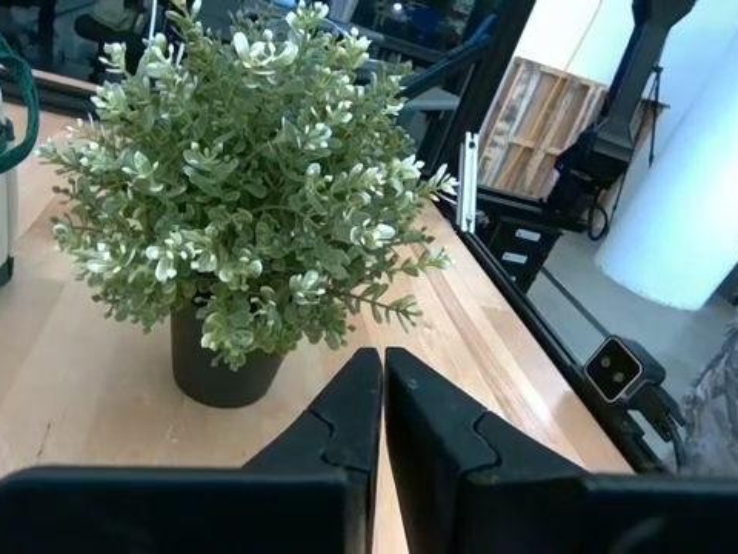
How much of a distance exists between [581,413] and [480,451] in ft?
1.359

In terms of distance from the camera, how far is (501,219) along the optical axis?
841mm

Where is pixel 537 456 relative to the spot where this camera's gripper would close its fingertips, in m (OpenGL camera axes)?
(0.019, -0.002, 0.047)

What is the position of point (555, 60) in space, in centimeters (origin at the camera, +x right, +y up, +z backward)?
(116.5, 135.7, -321.4)

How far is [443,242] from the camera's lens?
0.663 m

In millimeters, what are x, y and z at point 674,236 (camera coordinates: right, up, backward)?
(1704, 228, -2908)

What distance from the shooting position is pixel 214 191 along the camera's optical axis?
0.208 metres

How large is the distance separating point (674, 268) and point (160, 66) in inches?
130.07

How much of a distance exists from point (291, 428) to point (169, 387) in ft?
0.862

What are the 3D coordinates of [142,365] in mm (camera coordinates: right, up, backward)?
(-145, -56, -306)

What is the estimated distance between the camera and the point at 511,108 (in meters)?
3.460

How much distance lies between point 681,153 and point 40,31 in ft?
12.605

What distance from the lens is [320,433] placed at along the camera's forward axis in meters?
0.066

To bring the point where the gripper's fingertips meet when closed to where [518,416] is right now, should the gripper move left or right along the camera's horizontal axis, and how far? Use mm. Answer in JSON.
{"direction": "right", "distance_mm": 115}

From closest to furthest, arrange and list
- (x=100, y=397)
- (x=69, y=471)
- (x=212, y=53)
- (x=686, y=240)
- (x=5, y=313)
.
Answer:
(x=69, y=471) → (x=212, y=53) → (x=100, y=397) → (x=5, y=313) → (x=686, y=240)

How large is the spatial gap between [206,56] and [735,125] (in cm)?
314.7

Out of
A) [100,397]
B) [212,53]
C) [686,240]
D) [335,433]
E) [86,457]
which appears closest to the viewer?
[335,433]

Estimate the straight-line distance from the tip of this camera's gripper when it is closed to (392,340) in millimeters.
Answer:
320

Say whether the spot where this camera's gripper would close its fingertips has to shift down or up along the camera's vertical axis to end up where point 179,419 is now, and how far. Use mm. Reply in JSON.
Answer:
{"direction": "down", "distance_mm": 63}

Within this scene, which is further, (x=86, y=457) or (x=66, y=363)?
(x=66, y=363)

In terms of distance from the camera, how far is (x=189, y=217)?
0.678ft

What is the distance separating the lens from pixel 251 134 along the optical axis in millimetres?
212

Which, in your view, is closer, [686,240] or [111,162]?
[111,162]

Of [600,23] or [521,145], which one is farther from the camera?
[521,145]

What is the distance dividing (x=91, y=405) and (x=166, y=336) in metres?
0.077

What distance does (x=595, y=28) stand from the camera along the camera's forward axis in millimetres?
3110

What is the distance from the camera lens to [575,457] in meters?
0.379
